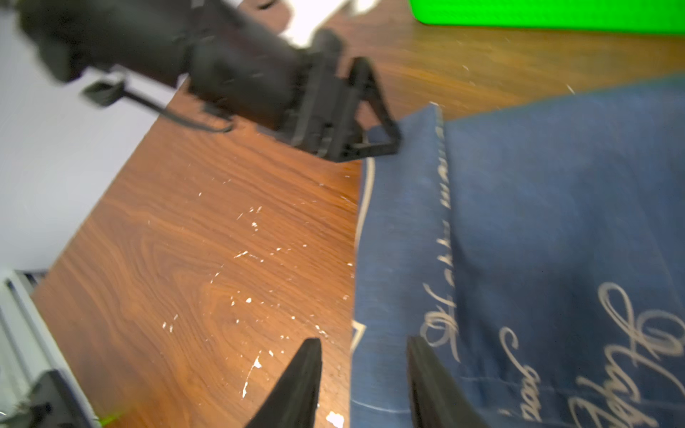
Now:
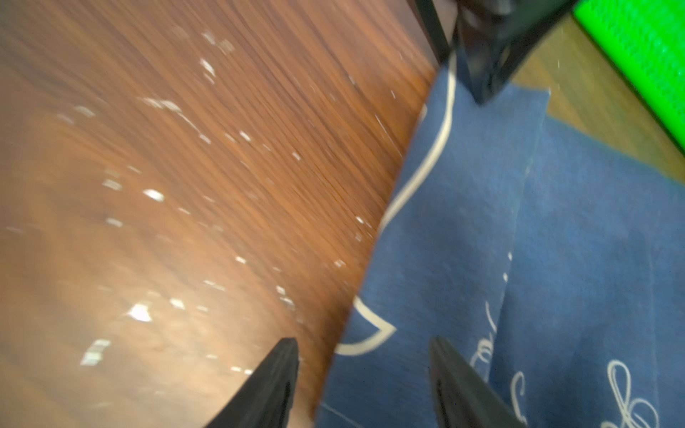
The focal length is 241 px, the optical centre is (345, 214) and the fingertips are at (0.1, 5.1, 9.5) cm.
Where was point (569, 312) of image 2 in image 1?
[553, 259]
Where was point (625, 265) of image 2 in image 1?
[596, 188]
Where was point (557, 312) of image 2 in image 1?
[537, 263]
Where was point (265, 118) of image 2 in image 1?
[284, 234]
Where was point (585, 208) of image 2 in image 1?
[530, 162]
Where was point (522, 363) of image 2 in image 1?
[506, 320]
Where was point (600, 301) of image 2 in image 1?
[579, 233]
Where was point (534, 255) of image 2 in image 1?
[492, 227]
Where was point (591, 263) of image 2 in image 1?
[560, 204]
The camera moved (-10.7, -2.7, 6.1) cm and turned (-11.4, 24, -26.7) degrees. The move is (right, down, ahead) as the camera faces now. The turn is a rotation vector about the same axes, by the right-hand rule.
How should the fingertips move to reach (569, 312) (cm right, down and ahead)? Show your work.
Match in image 1: (553, 259)
Lens distortion: small
With the camera's turn undone = (553, 259) rotated by (11.4, -24, 26.7) degrees = (395, 256)
Disparity in x = 395 - 569 = -174 px
Pixels from centre = 395 - 345 = 50 px
Depth = (focal length * move right - pixels from centre * move ahead) / disparity = (241 * (-10.7) - 50 * 6.1) / (-174) = (-2578.7 - 305) / (-174) = -2883.7 / (-174) = 16.6 cm
Right of the camera ≈ 15.5 cm
Down from the camera ≈ 6.4 cm
From the fingertips = (right, down, depth) - fingertips = (15.5, 6.4, 16.6) - (0.1, 5.1, 9.5) = (15.4, 1.3, 7.1) cm
Between the fingers? no
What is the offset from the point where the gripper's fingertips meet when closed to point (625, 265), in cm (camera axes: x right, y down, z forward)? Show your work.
Match in image 1: (596, 188)
Lens distortion: small
With the camera's turn undone = (596, 188) rotated by (11.4, -24, 26.7) degrees = (444, 220)
Disparity in x = 444 - 625 = -181 px
Pixels from centre = 444 - 345 = 99 px
Depth = (focal length * move right - pixels from centre * move ahead) / disparity = (241 * (-10.7) - 99 * 6.1) / (-181) = (-2578.7 - 603.9) / (-181) = -3182.6 / (-181) = 17.6 cm
Right of the camera ≈ 20.6 cm
Down from the camera ≈ 3.5 cm
From the fingertips = (right, down, depth) - fingertips = (20.6, 3.5, 17.6) - (0.1, 5.1, 9.5) = (20.5, -1.6, 8.1) cm
Between the fingers? no
